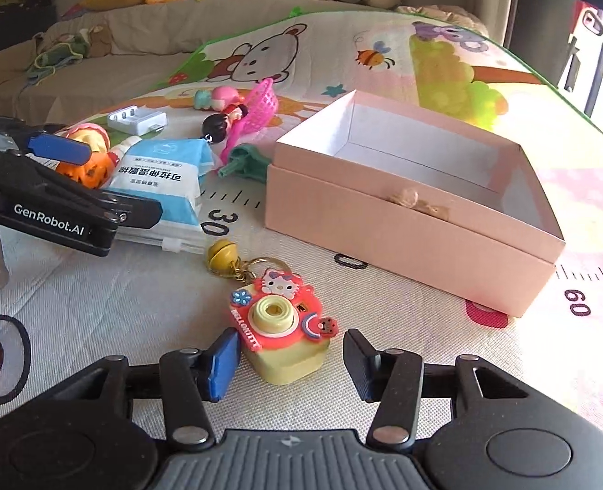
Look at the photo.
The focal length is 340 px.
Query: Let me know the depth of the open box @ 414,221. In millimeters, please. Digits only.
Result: 195
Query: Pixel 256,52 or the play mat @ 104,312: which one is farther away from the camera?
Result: pixel 256,52
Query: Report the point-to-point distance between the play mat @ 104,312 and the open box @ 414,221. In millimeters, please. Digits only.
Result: 192
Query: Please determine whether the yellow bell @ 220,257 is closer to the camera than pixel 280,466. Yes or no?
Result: no
